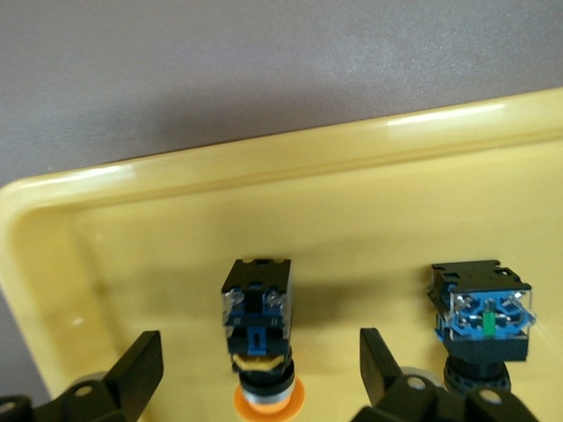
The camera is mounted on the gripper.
The lateral shift required before the jaws line up with the yellow tray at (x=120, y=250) is 3.1 in to the left.
Depth-wise, along the approach, the yellow tray lies in front of the fingers by 1.1 in.
